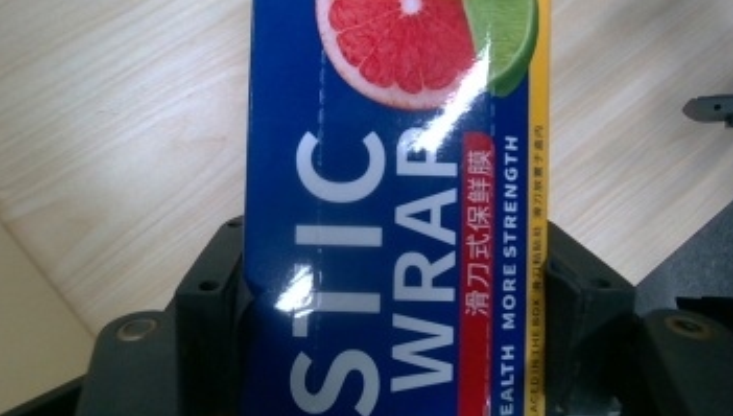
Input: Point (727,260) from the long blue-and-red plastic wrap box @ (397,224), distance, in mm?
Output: Close to 1575 mm.
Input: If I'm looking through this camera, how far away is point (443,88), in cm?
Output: Its depth is about 8.0 cm.
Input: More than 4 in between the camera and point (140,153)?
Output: Yes.
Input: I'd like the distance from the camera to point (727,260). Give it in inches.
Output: Roughly 51.1 in.
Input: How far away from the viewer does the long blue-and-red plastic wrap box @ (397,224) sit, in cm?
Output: Around 7.8 cm.
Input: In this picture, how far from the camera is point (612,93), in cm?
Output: Estimated at 31.3 cm.
